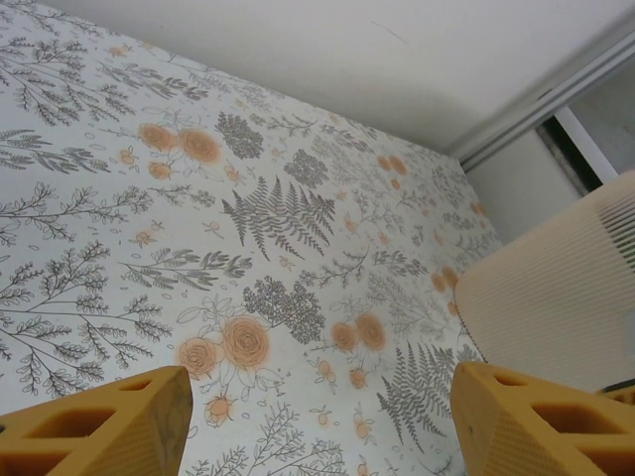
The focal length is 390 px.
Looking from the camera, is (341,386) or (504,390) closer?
(504,390)

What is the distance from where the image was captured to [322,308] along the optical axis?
0.375m

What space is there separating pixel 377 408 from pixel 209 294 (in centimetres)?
18.5

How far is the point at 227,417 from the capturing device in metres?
0.267

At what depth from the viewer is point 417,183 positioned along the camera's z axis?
0.648 m

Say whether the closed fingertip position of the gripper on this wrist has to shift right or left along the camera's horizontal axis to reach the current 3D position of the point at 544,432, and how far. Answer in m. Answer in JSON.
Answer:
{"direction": "right", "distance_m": 0.034}

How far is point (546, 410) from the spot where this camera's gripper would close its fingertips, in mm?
47

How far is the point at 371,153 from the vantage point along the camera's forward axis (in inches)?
23.68

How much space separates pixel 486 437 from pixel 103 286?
0.253 meters

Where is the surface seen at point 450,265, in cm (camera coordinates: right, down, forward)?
(20.5, 4.0, 58.1)

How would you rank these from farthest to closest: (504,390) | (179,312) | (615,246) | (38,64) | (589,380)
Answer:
1. (589,380)
2. (615,246)
3. (38,64)
4. (179,312)
5. (504,390)

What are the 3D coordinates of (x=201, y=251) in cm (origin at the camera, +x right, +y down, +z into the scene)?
(-9.2, 1.1, 32.1)

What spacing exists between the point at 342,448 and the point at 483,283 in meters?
0.311

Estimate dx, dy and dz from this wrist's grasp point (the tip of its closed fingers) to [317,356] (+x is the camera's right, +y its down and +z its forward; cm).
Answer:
(0.1, 6.9, 24.8)

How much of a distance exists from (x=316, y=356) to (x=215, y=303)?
0.101 meters

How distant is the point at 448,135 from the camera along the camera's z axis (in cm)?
85.8

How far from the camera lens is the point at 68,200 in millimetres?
272

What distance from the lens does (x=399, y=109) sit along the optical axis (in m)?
0.725

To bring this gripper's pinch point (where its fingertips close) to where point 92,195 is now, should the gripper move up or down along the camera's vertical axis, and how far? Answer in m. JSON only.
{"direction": "up", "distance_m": 0.066}

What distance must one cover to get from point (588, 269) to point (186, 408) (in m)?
0.477

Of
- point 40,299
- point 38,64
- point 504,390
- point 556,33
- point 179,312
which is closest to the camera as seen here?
point 504,390

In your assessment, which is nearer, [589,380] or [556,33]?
[589,380]

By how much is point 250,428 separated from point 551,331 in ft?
1.250

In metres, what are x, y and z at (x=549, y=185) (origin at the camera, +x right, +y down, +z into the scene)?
(0.498, -0.110, 0.817)

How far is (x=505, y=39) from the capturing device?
2.114 feet

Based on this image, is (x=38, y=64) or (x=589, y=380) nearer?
(x=38, y=64)

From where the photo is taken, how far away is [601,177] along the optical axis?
0.740m
